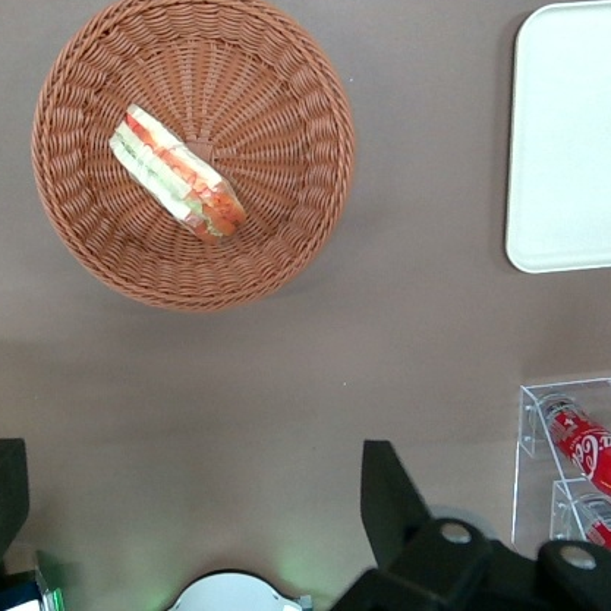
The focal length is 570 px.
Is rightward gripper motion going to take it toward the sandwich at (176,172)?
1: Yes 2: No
2: No
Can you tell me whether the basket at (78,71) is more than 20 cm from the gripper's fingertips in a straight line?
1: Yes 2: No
1: Yes
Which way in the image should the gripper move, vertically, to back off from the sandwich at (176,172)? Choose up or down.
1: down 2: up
1: down
